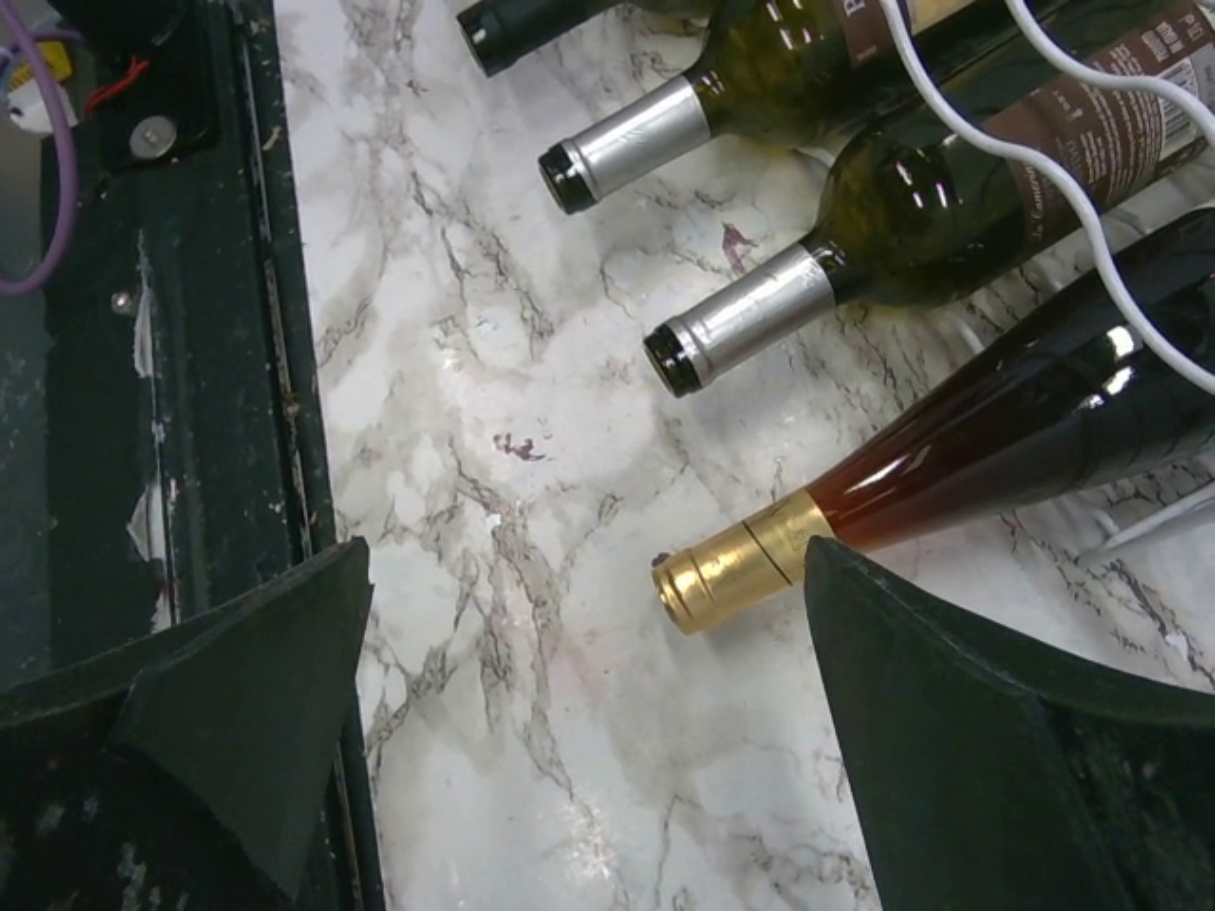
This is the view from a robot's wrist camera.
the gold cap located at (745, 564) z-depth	10.0 inches
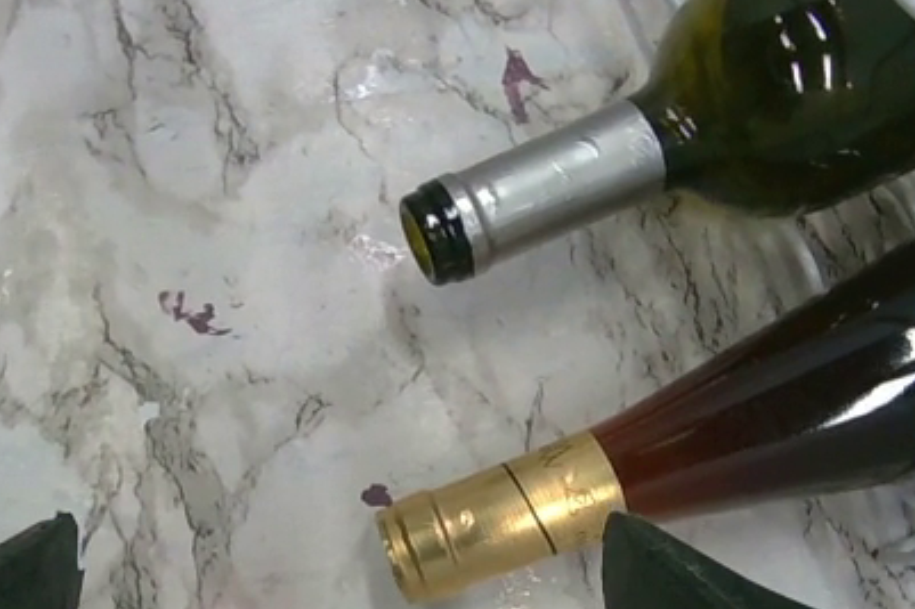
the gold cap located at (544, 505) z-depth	9.1 inches
